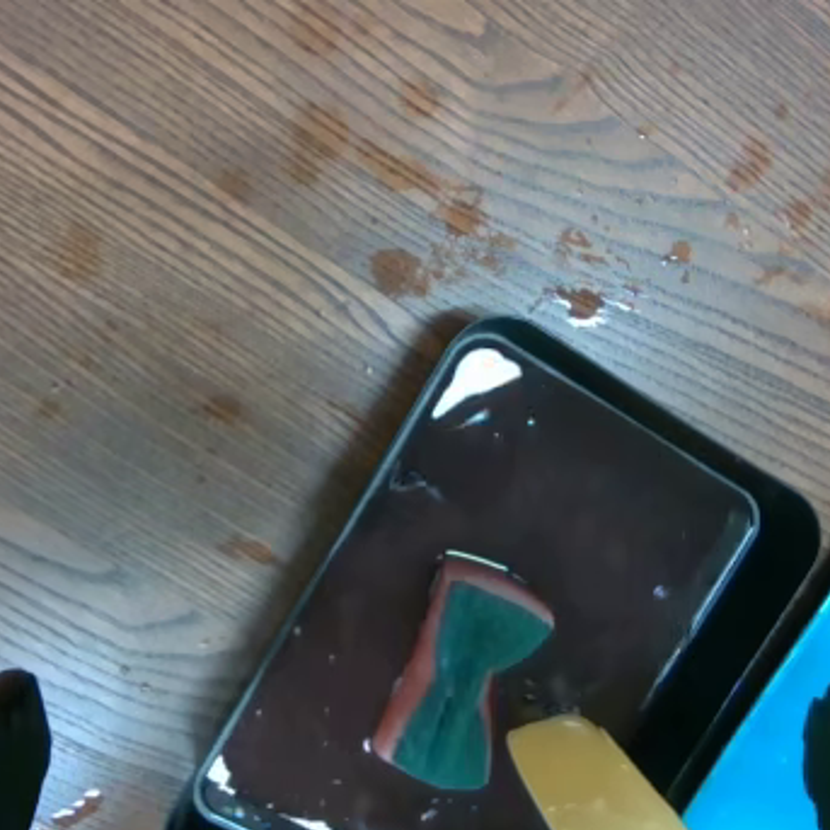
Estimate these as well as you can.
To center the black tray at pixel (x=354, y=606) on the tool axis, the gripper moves 3.3 cm to the left and 15.0 cm down.
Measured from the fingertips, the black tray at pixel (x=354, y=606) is 26.2 cm away.
